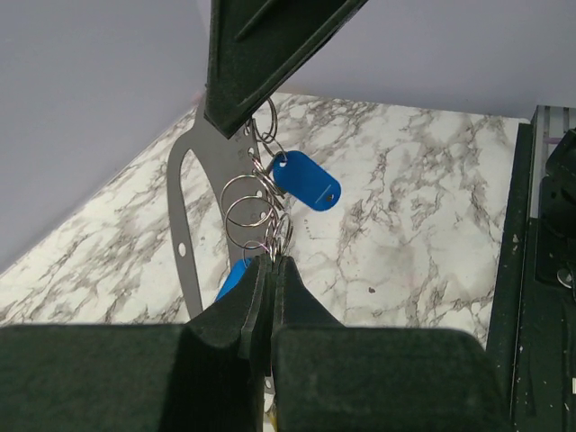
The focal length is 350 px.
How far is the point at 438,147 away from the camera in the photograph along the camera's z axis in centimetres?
63.5

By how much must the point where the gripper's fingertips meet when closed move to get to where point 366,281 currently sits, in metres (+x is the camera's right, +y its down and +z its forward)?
(0.108, 0.062, 0.322)

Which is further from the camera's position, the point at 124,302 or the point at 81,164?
the point at 81,164

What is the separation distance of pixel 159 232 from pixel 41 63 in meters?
0.335

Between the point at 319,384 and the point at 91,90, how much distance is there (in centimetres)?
77.3

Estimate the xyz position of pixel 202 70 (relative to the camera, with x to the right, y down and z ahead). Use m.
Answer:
(-0.224, -0.382, 0.894)

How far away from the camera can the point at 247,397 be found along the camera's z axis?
7.2cm

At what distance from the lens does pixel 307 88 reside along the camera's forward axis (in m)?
0.857

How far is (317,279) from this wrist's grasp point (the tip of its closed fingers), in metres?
0.343

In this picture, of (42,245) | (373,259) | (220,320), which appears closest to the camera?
(220,320)

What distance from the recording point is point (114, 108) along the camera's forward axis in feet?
2.310

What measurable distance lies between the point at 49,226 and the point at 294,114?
1.756 ft

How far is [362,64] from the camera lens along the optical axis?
0.753 meters

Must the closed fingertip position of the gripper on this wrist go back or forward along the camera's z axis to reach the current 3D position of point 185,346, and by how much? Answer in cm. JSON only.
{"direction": "back", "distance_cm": 10.8}

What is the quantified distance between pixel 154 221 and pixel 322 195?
1.619 ft

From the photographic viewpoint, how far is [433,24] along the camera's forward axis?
642 millimetres

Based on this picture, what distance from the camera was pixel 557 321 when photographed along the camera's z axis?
397 millimetres

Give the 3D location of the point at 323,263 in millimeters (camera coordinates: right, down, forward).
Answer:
(46, 61, 501)

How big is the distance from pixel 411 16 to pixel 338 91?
222 millimetres

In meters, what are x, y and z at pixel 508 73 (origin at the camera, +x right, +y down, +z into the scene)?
(0.401, -0.272, 0.644)

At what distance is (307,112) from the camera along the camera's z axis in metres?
0.783

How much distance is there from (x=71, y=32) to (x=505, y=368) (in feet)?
2.644

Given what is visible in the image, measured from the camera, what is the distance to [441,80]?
2.311 feet

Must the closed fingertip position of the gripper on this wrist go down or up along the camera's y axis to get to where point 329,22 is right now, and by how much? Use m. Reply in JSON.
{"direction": "up", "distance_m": 0.097}

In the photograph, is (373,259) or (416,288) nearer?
(416,288)

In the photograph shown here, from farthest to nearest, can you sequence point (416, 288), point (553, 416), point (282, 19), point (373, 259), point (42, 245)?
point (42, 245)
point (373, 259)
point (416, 288)
point (553, 416)
point (282, 19)

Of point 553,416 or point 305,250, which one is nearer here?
point 553,416
